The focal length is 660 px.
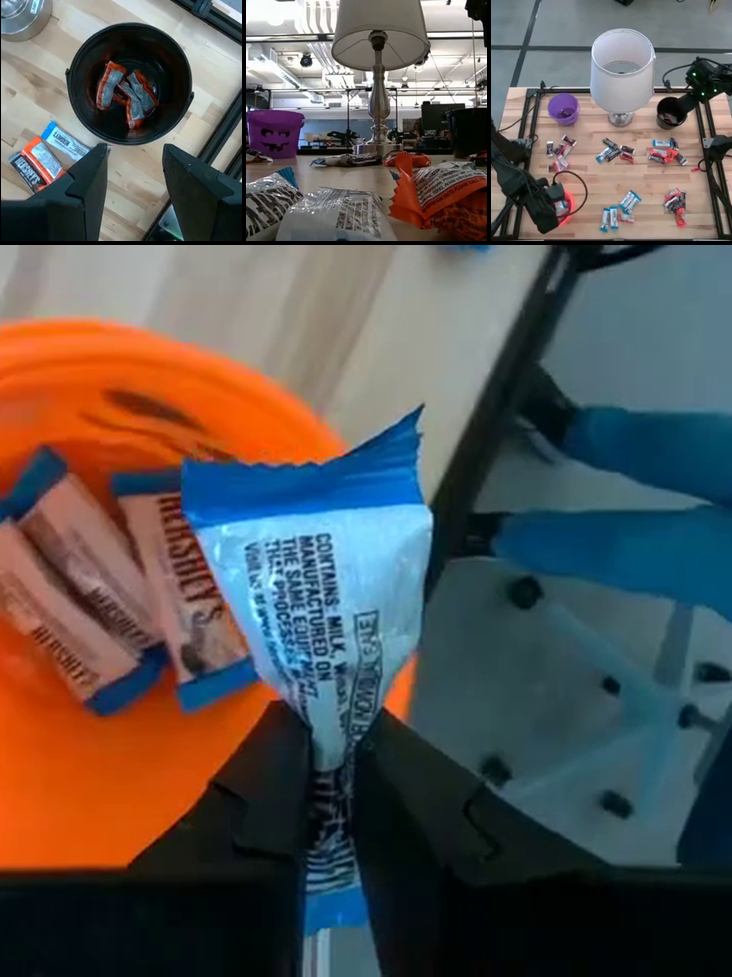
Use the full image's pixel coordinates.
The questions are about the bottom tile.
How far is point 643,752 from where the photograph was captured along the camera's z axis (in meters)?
1.657

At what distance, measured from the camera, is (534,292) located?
0.302m

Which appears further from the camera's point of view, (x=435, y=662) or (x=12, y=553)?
(x=435, y=662)

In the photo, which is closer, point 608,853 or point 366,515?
point 366,515

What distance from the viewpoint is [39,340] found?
123 mm

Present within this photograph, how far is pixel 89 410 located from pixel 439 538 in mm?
170

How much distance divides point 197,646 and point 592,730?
1.470m

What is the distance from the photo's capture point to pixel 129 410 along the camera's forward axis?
7.30 inches

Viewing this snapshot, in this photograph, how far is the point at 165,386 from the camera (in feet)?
0.503

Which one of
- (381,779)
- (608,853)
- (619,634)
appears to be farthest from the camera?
(608,853)

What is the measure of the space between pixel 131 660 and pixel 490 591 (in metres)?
1.164

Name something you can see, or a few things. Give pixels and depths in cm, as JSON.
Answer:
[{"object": "blue-and-white candy bar", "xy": [324, 581], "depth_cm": 9.0}, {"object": "wrapper", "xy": [326, 734], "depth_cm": 9.2}]

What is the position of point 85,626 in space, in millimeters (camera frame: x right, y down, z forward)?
(-100, 5, 225)

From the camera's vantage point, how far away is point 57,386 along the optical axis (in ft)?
0.467

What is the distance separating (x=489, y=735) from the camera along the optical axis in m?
1.433

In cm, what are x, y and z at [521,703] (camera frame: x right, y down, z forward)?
(32.1, 19.6, 145.2)

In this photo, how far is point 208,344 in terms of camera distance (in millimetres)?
244

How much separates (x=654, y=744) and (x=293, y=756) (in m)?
1.747
